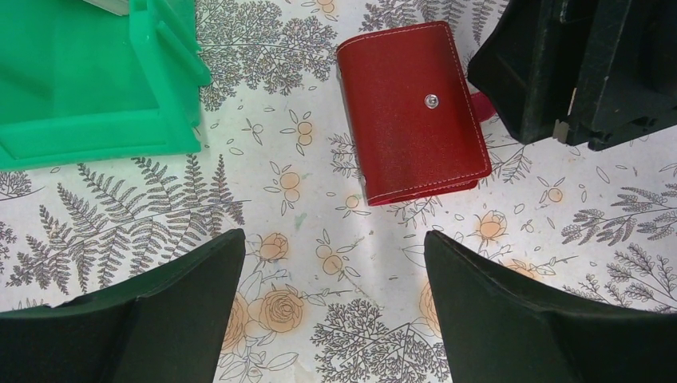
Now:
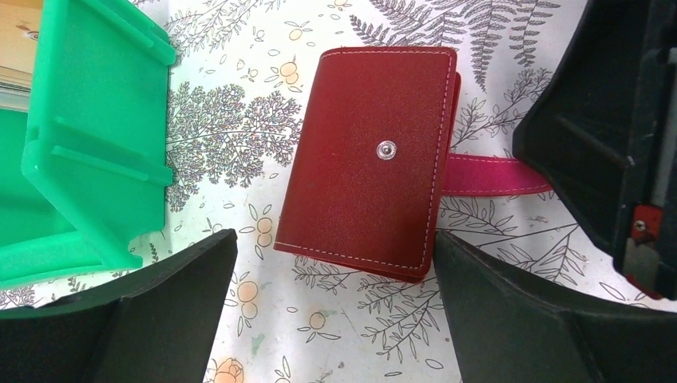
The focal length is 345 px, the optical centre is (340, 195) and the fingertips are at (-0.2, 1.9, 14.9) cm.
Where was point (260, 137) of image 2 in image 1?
[298, 54]
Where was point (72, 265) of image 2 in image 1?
[126, 144]
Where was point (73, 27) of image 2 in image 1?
out of view
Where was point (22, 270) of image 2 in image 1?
[60, 147]
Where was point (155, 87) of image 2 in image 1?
out of view
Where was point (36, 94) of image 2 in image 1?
out of view
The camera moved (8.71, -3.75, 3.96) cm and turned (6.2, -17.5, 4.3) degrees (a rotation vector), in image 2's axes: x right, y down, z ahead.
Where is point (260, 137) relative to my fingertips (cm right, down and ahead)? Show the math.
Same point in image 1: (298, 54)
Lens distortion: small
Corrected for the turn = (298, 54) rotated by (-6.2, 17.5, -4.3) degrees = (395, 95)
Parallax in x = 395 - 260 = 135 px
Pixels from centre = 395 - 340 = 55 px
Depth = (focal length × move right - pixels from centre × move ahead) / parallax = (345 × 8.71 - 55 × 3.96) / 135 = (3004.95 - 217.8) / 135 = 2787.15 / 135 = 20.6 cm
Right of the camera = (x - centre x) × depth / focal length = (260 - 340) × 20.6 / 345 = -4.8 cm
Down from the camera = (y - centre y) × depth / focal length = (137 - 195) × 20.6 / 345 = -3.5 cm
Offset = (right, down, depth) - fingertips = (-4.8, -3.5, 20.6) - (-0.2, 1.9, 14.9) = (-4.6, -5.4, 5.7) cm
Between the fingers? no
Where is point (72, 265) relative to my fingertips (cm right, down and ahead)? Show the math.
Same point in image 1: (126, 144)
Lens distortion: small
Corrected for the turn = (126, 144) rotated by (-6.2, 17.5, -4.3) degrees = (252, 196)
Parallax in x = 252 - 72 = 180 px
Pixels from centre = 252 - 340 = -88 px
Depth = (focal length × move right - pixels from centre × move ahead) / parallax = (345 × 8.71 - (-88) × 3.96) / 180 = (3004.95 - (-348.48)) / 180 = 3353.43 / 180 = 18.6 cm
Right of the camera ≈ -14.7 cm
Down from the camera ≈ 3.8 cm
Offset = (right, down, depth) - fingertips = (-14.7, 3.8, 18.6) - (-0.2, 1.9, 14.9) = (-14.5, 1.9, 3.7) cm
Between the fingers? no
